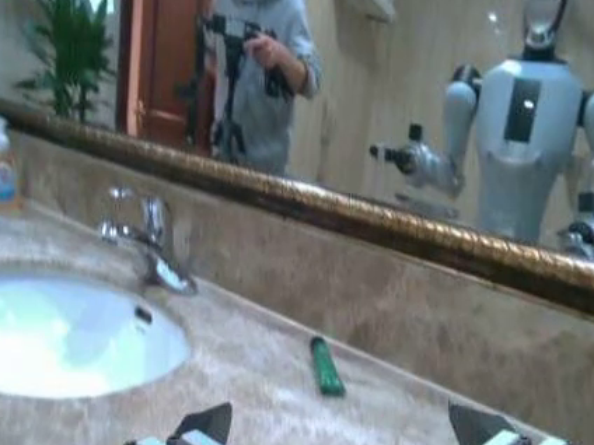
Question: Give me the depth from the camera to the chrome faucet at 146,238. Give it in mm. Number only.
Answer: 794

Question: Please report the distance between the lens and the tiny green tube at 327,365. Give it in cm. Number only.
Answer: 60.7

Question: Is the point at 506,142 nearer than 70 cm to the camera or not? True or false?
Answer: False.

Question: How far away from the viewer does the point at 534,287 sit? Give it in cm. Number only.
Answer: 56.9

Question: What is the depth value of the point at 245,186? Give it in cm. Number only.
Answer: 80.7

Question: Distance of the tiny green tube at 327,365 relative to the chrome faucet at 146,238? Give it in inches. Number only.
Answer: 14.7

